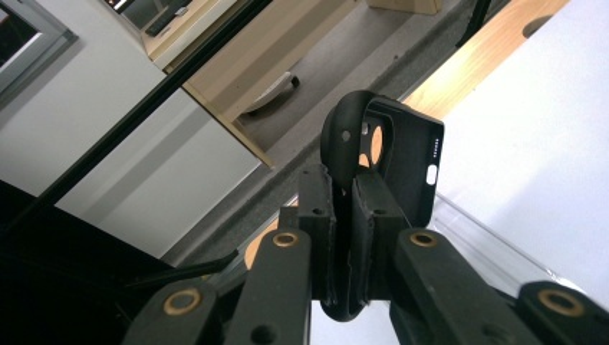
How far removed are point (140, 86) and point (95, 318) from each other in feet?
2.696

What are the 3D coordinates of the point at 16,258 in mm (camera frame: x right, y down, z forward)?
(-840, 248, 900)

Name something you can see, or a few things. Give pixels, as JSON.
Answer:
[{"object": "case", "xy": [401, 154]}]

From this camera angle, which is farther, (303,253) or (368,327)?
(368,327)

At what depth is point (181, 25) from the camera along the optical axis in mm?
1126

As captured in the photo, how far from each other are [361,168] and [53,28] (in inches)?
47.79

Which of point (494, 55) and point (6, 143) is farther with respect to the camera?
point (6, 143)

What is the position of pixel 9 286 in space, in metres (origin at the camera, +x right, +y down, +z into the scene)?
(-0.866, 0.334, 0.908)

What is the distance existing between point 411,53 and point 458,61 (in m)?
1.147

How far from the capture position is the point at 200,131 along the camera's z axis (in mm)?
1312

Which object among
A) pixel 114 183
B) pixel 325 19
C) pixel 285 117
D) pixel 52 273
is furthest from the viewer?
pixel 285 117

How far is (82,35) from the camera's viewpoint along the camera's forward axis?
982 millimetres

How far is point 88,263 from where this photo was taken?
3.564ft

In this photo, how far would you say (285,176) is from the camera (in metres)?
1.510

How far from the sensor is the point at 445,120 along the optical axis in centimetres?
40.9

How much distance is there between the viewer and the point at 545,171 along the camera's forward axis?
311 millimetres

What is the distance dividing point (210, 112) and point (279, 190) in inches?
18.32

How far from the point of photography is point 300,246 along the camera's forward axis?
0.230 ft
